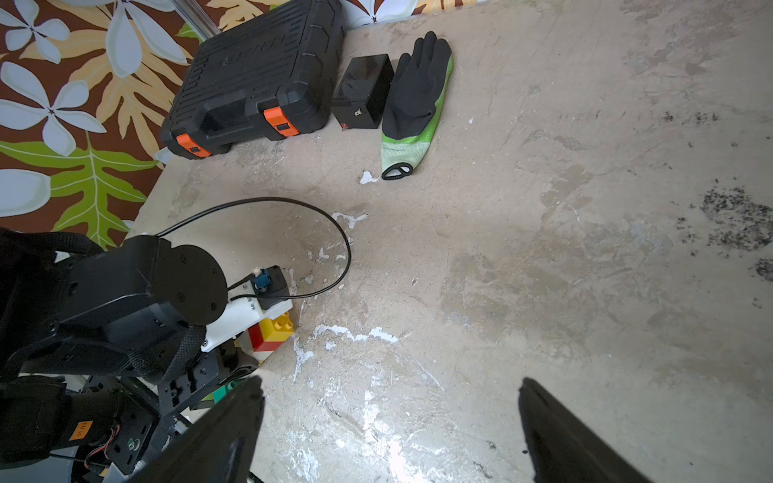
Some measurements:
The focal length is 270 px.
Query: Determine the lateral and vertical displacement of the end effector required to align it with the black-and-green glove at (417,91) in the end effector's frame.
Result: right by 4.6 centimetres, up by 9.1 centimetres
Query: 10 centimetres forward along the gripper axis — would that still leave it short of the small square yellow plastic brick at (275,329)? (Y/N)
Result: Y
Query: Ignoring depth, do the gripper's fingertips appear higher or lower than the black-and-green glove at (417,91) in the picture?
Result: lower
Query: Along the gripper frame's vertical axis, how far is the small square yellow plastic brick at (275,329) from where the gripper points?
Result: down by 15.0 centimetres
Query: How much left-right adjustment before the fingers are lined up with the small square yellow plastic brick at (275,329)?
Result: left by 13.5 centimetres
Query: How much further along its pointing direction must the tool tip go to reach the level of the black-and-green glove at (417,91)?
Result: 39.5 centimetres
